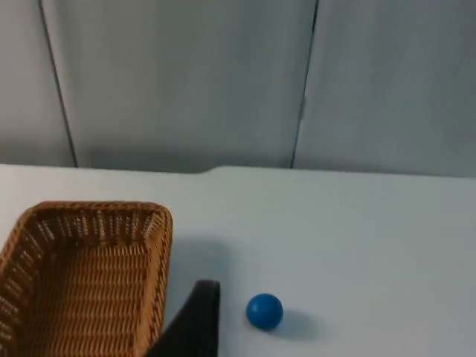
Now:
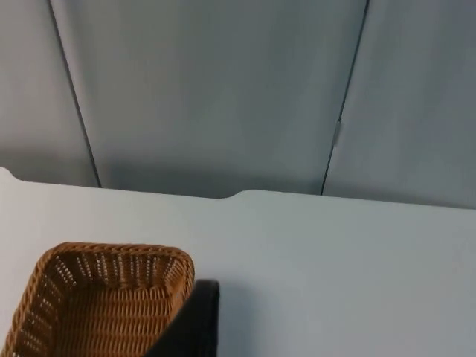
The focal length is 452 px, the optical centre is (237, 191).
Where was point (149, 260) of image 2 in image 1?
[128, 217]
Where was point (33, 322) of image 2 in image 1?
[13, 270]
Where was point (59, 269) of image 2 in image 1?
[40, 227]
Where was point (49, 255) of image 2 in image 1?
[31, 211]
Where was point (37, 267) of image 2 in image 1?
[19, 221]
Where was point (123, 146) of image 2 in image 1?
[101, 128]
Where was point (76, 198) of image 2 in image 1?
[55, 176]
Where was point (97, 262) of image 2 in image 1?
[77, 220]
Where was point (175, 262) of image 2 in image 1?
[154, 215]
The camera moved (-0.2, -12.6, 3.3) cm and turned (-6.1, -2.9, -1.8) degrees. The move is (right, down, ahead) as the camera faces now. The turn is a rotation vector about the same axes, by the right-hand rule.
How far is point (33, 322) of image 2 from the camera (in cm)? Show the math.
Match in image 1: (13, 270)
Lens distortion: small
With the camera's turn undone = (13, 270) rotated by (6.1, 2.9, 1.8) degrees = (42, 213)
Parallax in y = 213 - 322 = -109 px
Pixels from centre = 213 - 191 = 22 px
Depth = (focal length · move down - pixels from centre · move ahead) / parallax = (452 · (-12.6) - 22 · 3.3) / (-109) = (-5695.2 - 72.6) / (-109) = -5767.8 / (-109) = 52.9 cm
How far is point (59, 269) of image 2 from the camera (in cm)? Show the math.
Match in image 1: (40, 227)
Lens distortion: small
With the camera's turn undone = (40, 227) rotated by (6.1, 2.9, 1.8) degrees = (67, 173)
Parallax in y = 173 - 269 = -96 px
Pixels from centre = 173 - 191 = -18 px
Depth = (focal length · move down - pixels from centre · move ahead) / parallax = (452 · (-12.6) - (-18) · 3.3) / (-96) = (-5695.2 - (-59.4)) / (-96) = -5635.8 / (-96) = 58.7 cm
